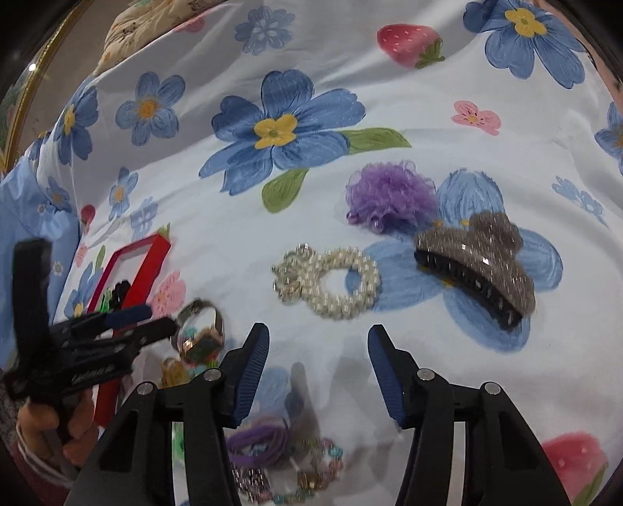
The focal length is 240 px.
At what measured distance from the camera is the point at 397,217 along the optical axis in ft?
0.579

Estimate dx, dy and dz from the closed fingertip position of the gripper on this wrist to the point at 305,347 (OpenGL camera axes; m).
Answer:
(-0.009, -0.019, -0.029)

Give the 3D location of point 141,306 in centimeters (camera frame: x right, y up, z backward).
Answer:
(-18.5, -4.2, -20.2)

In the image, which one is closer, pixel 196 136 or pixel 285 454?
pixel 285 454

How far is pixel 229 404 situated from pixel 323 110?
0.384m

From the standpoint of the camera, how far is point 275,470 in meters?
0.112

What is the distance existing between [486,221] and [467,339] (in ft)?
0.248

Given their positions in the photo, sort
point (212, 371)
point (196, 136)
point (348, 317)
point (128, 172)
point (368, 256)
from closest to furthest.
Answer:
1. point (212, 371)
2. point (348, 317)
3. point (368, 256)
4. point (196, 136)
5. point (128, 172)

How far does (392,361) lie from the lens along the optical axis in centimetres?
8.3

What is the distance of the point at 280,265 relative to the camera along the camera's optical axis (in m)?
0.203

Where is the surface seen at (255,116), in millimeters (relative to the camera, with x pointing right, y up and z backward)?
(-108, 265, -352)

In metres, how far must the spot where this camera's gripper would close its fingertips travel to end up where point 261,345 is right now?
0.039

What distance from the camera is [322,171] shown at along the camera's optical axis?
0.254 metres

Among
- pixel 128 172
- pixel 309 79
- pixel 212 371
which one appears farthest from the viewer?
pixel 128 172

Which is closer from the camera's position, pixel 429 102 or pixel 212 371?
pixel 212 371

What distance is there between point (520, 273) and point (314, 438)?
0.523 feet

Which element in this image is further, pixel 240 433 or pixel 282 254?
pixel 282 254

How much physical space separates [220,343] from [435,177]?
0.247m

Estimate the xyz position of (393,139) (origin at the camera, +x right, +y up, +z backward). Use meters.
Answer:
(0.093, 0.155, -0.253)

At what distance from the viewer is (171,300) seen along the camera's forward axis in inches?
9.17

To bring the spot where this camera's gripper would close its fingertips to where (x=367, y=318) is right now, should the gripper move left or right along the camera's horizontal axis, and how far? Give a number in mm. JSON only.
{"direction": "right", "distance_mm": 32}

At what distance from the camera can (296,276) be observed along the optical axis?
18.9cm

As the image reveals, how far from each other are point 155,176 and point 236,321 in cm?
41.9

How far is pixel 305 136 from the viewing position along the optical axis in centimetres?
31.4

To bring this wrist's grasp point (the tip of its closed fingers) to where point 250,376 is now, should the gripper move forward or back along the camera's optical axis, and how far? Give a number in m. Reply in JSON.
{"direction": "back", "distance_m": 0.047}

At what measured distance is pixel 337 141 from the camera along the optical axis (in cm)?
28.2

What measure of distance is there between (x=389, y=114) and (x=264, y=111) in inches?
8.43
